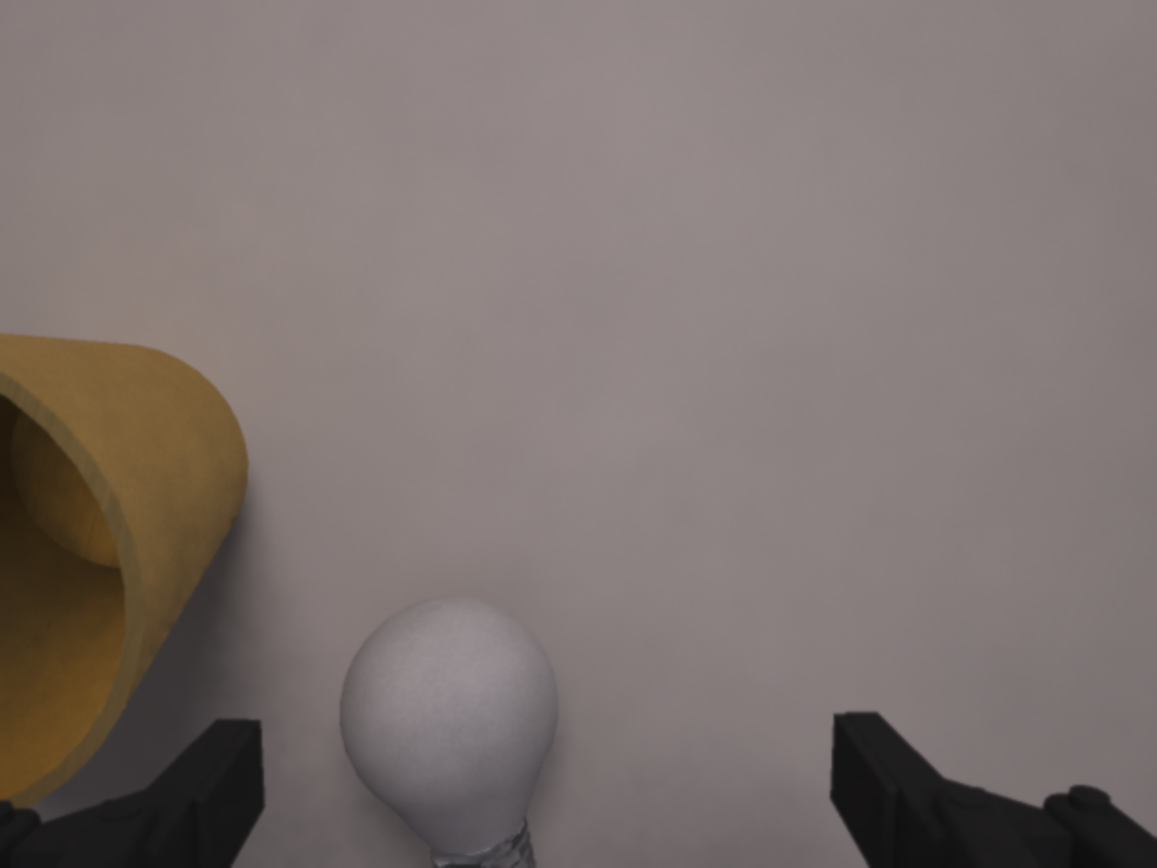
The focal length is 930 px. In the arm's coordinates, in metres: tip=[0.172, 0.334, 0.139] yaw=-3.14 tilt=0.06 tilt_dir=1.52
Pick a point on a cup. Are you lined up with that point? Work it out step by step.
Cup: pixel (64, 547)
Where the gripper would land: (550, 545)
Error right in the picture ≈ -0.124 m
Error up in the picture ≈ 0.002 m
Picture right, in the arm's axes = (cos(yaw), sin(yaw)) = (cos(-3.14), sin(-3.14)) = (-1.000, -0.002)
Picture up, in the arm's axes = (-sin(yaw), cos(yaw)) = (0.002, -1.000)
Move = error right × picture right + error up × picture up = -0.124 × (-1.000, -0.002) + 0.002 × (0.002, -1.000) = (0.124, -0.002) m
New position = tip + move = (0.172, 0.334) + (0.124, -0.002) = (0.296, 0.332) m
Distance to move = √(0.124² + (-0.002)²) = 0.124 m
Lined up (within 0.02 m)? 0.124 ≥ 0.02, so no
